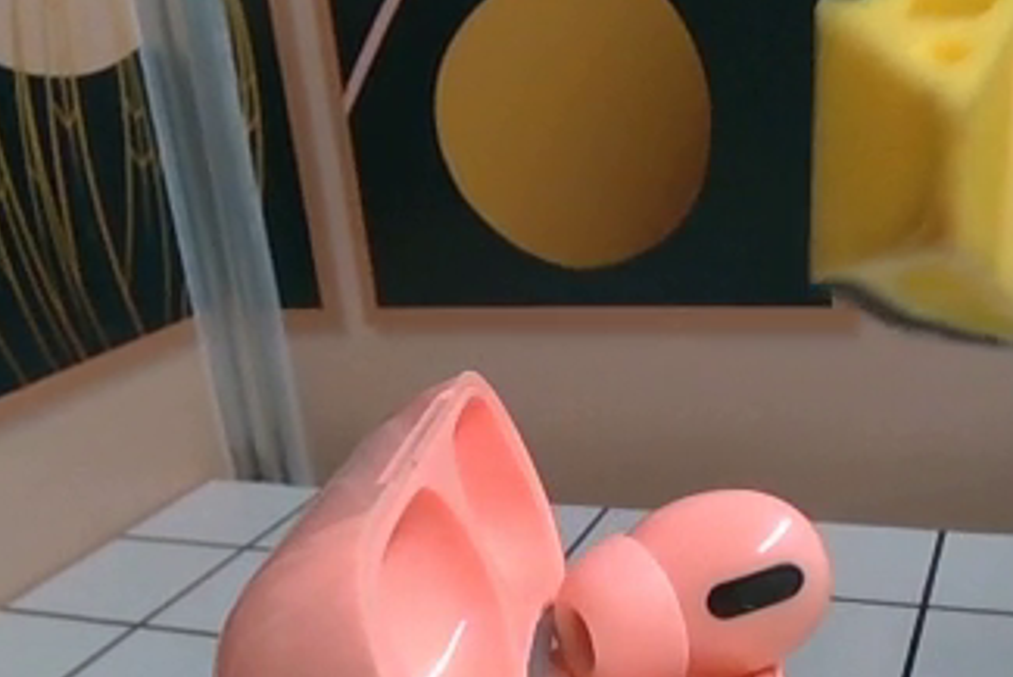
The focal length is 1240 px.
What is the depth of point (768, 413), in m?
0.77
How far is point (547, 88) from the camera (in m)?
0.74
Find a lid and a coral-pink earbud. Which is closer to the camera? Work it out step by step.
Lid: pixel (372, 656), depth ≈ 7.0 cm
Coral-pink earbud: pixel (690, 600), depth ≈ 9.5 cm
Comparison: 7.0 < 9.5
Closer to the camera: lid
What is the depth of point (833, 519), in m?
0.78
